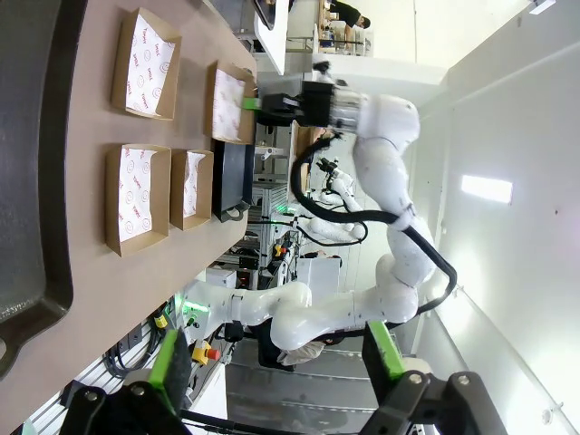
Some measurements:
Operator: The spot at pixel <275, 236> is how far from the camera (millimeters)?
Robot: I'd estimate 2621 mm.
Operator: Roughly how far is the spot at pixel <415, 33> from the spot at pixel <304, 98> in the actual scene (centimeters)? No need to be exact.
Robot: It's about 439 cm.
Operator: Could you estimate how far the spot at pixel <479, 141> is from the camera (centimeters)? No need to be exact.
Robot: Depth: 309 cm.
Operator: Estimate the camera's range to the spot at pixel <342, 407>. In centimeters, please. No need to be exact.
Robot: 370 cm, roughly.
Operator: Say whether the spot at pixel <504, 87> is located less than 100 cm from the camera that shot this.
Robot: Nope.
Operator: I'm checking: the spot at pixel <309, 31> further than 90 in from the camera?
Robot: Yep.
